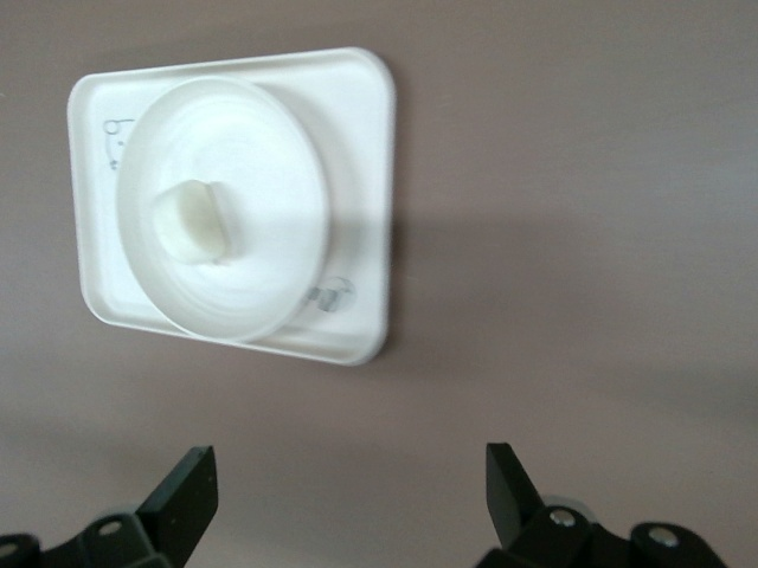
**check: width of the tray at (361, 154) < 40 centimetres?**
Yep.

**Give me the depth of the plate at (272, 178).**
Seen from the camera, the plate at (272, 178) lies at a depth of 34.6 centimetres.

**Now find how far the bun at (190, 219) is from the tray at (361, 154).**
The distance from the tray at (361, 154) to the bun at (190, 219) is 13.6 centimetres.

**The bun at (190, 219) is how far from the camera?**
Measured from the camera, the bun at (190, 219) is 33.9 centimetres away.

